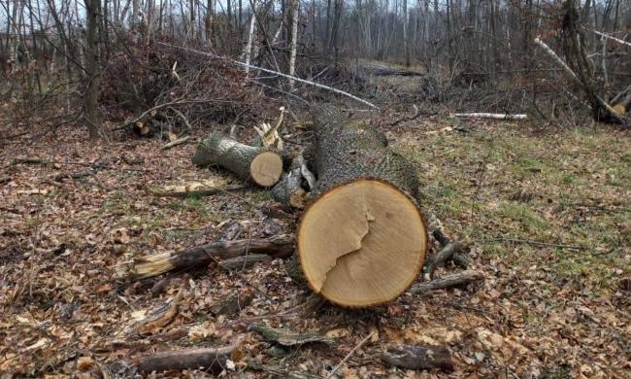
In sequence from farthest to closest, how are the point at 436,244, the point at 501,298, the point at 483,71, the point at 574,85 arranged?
the point at 483,71 > the point at 574,85 > the point at 436,244 > the point at 501,298

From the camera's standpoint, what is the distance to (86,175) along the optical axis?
20.8 ft

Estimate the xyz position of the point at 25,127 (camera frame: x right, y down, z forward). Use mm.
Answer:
(-5651, -1202, 8625)

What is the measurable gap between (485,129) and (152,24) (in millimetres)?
9322

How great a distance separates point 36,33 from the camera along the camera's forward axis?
878 centimetres

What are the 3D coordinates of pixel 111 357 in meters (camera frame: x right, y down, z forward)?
(-1.20, 0.98, 2.59)

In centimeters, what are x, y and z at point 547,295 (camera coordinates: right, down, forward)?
(186, 86, 356)

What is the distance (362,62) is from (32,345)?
1847 cm

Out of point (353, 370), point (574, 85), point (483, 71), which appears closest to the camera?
point (353, 370)

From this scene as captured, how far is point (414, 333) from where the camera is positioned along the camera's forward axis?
3018mm

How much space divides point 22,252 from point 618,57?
13707 millimetres

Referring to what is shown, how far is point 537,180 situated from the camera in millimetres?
6230

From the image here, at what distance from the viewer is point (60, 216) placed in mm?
4898

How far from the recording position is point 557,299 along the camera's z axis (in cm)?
350

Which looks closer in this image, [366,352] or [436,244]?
[366,352]

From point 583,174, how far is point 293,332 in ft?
18.5

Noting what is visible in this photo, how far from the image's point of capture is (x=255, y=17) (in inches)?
519

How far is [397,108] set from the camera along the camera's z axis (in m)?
12.7

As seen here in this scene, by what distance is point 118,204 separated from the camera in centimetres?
532

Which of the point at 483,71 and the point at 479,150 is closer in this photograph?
the point at 479,150

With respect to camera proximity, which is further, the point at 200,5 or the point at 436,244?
the point at 200,5

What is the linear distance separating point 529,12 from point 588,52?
194 cm

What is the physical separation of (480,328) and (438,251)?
1015 millimetres
